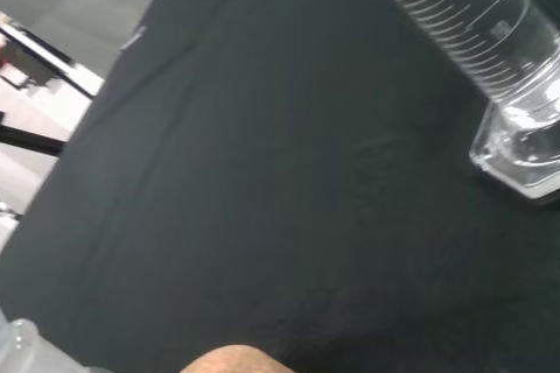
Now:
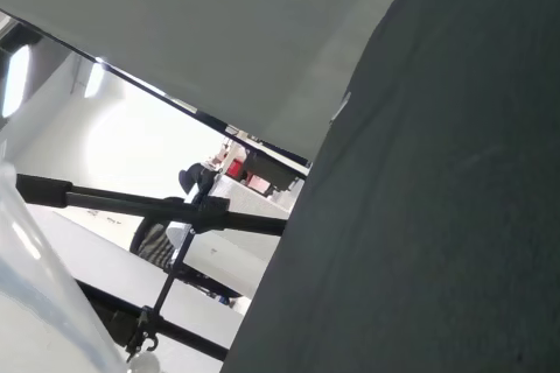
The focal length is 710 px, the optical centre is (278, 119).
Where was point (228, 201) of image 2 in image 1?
[2, 113]
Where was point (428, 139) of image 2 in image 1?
[223, 110]
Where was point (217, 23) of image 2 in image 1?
out of view
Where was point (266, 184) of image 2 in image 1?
[22, 77]
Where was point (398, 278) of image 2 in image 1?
[184, 233]
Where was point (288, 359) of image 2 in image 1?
[64, 285]
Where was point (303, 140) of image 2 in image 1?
[76, 46]
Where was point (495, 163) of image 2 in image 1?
[280, 155]
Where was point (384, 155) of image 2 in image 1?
[178, 110]
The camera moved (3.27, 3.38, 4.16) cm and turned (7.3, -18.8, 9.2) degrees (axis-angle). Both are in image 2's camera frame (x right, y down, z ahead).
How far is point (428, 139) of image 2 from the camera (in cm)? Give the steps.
Match in image 1: (223, 110)
Lens distortion: small
Without the rotation = (223, 110) rotated by (-7.3, 18.8, -9.2) degrees = (466, 192)
Parallax in y = 192 - 139 = 53 px
Pixels from centre = 192 - 119 = 73 px
Depth = (focal length · move down - pixels from centre · move ahead) / parallax = (710 · 3.38 - 73 · 4.16) / 53 = (2399.8 - 303.68) / 53 = 2096.12 / 53 = 39.5 cm
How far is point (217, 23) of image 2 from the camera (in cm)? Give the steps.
Match in image 1: out of view, so can't triangulate
Estimated depth ≈ 177.5 cm
